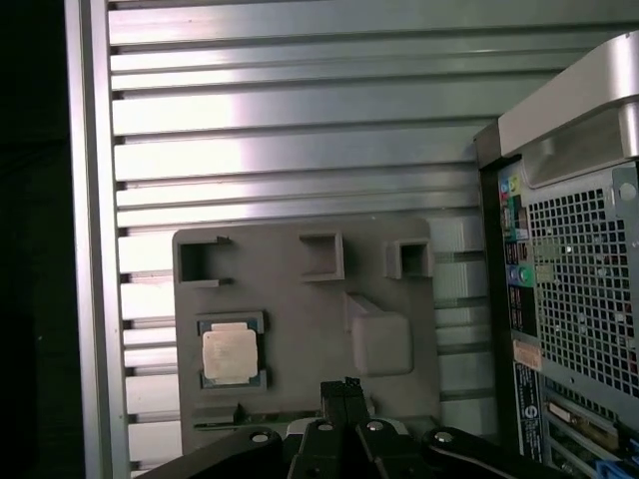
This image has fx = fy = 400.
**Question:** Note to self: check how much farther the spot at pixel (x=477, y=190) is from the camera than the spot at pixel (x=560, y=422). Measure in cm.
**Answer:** 5.1

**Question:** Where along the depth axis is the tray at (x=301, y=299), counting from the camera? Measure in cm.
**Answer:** 33.4

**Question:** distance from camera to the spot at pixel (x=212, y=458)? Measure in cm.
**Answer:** 9.5

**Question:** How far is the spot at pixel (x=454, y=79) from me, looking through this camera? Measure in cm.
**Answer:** 34.9

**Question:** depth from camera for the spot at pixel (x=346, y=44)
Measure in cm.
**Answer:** 34.8

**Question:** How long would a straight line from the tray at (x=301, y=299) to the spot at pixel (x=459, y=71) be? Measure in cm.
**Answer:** 24.5

